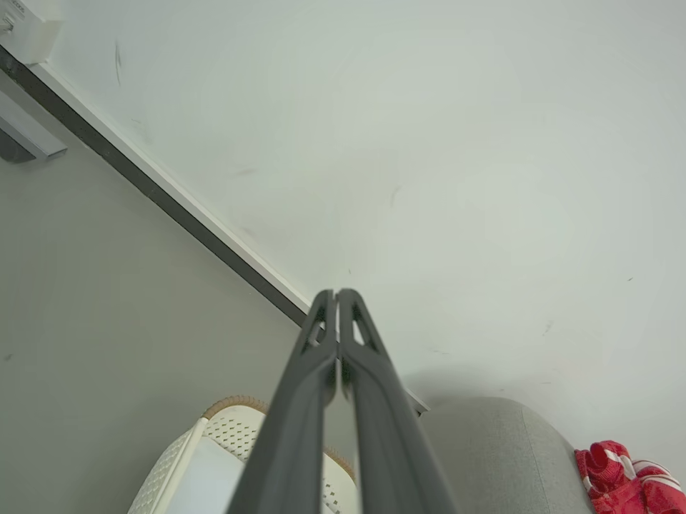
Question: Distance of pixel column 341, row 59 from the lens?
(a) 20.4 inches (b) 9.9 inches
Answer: a

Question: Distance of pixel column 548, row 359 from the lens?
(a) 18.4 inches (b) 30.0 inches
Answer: b

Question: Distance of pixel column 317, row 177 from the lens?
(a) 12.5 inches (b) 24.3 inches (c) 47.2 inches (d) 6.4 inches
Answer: b

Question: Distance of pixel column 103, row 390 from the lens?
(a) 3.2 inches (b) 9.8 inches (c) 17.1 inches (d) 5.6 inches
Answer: c

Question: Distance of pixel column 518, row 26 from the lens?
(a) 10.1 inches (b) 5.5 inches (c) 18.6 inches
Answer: c

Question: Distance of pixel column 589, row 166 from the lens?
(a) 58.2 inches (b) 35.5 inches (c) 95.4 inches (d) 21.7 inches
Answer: d

